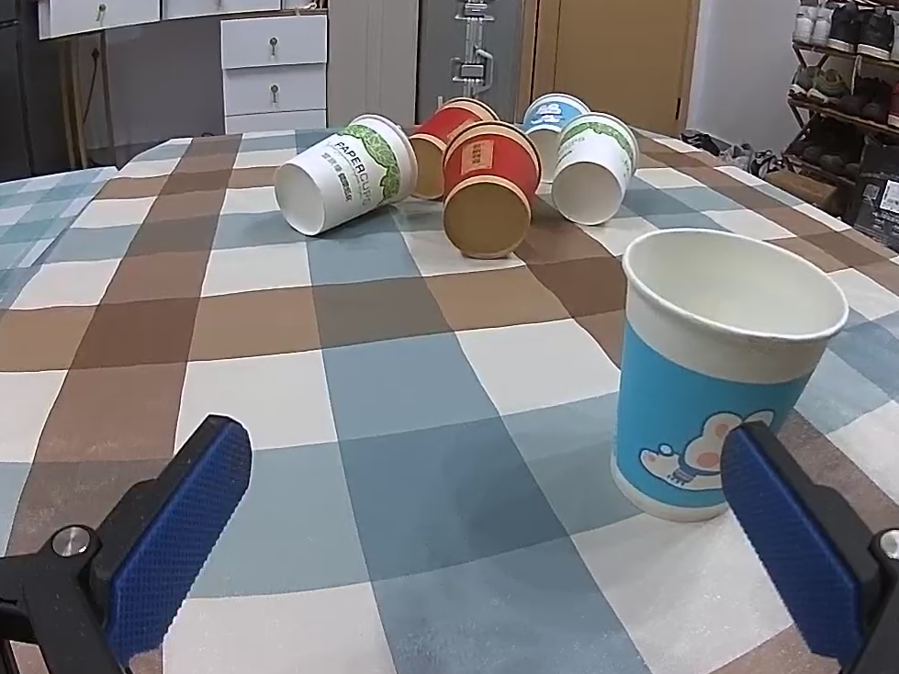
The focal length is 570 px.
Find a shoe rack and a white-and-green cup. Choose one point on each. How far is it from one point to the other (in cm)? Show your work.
Shoe rack: pixel (881, 50), depth ≈ 180.4 cm
White-and-green cup: pixel (343, 185), depth ≈ 41.0 cm
Offset across the image ≈ 194.2 cm
Depth offset = 180.4 − 41.0 = 139.4 cm
Distance = √(offset across the image² + depth offset²) = √(194.2² + 139.4²) = 239.1 cm
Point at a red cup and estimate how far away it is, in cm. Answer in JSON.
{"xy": [488, 201], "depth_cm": 38.2}
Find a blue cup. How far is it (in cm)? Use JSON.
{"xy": [720, 389], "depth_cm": 16.0}
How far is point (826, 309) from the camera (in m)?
0.178
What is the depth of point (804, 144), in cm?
236.4
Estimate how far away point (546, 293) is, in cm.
36.0
